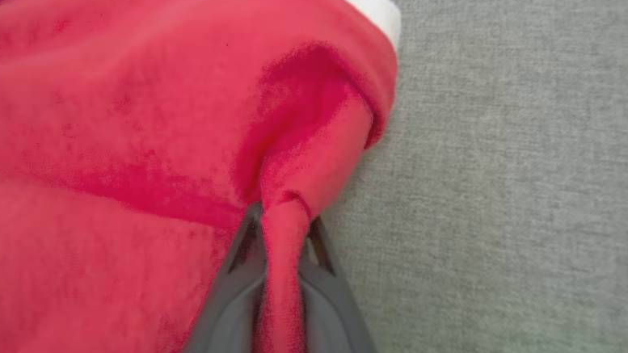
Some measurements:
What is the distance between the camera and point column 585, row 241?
11cm
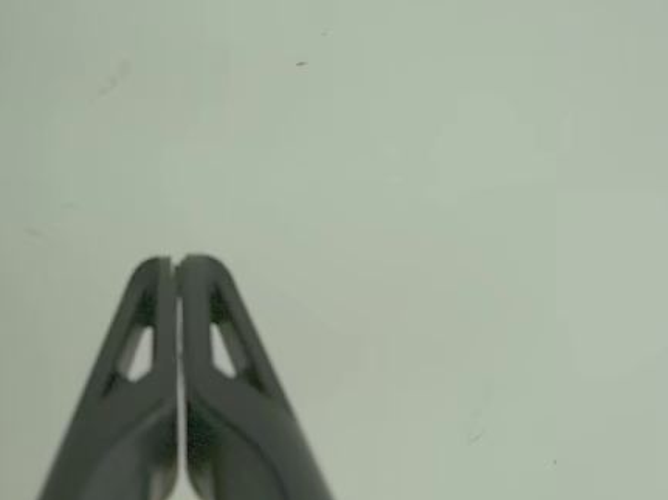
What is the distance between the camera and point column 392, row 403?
76cm
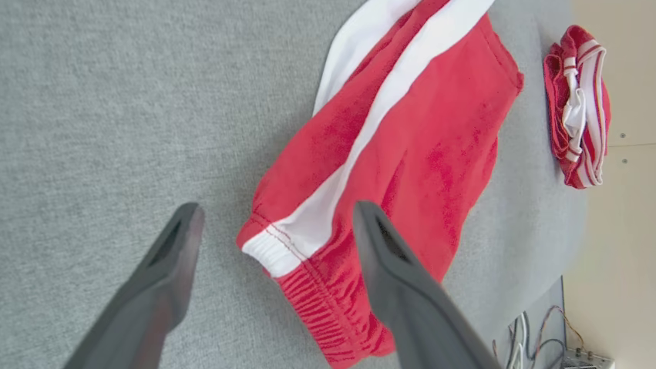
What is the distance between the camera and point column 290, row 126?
20cm
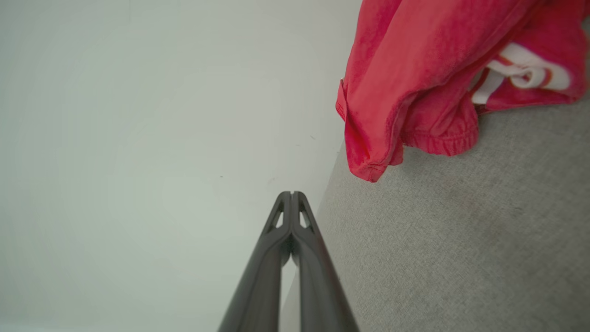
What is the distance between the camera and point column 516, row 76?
10cm
